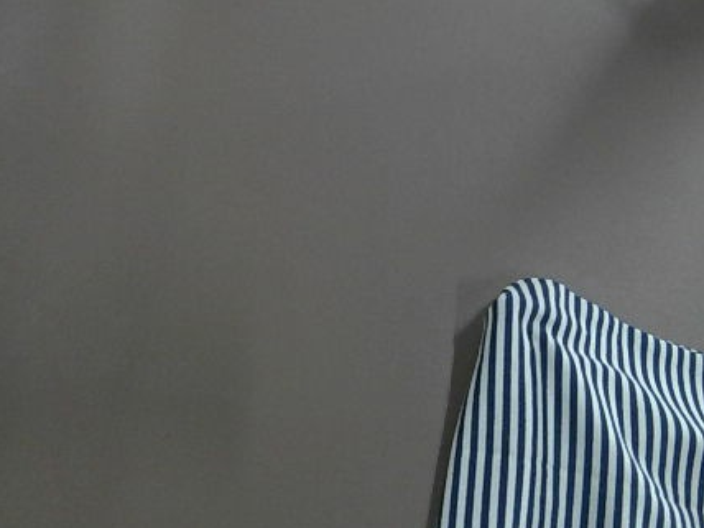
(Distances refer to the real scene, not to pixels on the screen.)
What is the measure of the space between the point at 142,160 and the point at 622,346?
0.23m

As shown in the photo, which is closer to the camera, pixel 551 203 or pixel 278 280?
pixel 278 280

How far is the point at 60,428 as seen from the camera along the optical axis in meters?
0.29

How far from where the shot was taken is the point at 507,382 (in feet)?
1.07

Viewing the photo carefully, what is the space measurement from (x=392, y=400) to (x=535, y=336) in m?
0.07

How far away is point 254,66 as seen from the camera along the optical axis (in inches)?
14.81

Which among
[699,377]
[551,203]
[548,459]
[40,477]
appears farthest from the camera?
[551,203]

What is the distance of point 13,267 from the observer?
12.23 inches

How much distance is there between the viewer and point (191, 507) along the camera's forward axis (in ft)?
0.93

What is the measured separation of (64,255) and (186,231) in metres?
0.05

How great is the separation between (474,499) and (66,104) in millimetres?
248

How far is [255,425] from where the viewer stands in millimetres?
302

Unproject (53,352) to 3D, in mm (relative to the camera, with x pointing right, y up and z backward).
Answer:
(-118, -35, -299)

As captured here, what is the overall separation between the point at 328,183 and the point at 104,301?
114 millimetres

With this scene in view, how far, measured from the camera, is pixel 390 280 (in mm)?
341

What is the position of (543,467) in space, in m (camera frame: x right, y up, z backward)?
(0.080, -0.085, -0.314)

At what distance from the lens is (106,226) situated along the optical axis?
12.84 inches

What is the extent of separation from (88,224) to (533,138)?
0.22 metres

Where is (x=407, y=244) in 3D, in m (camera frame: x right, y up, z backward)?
(0.025, 0.009, -0.351)

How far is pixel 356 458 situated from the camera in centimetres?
30.4

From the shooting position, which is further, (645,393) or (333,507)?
(645,393)

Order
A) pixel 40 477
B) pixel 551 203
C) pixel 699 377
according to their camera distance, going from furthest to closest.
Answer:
1. pixel 551 203
2. pixel 699 377
3. pixel 40 477
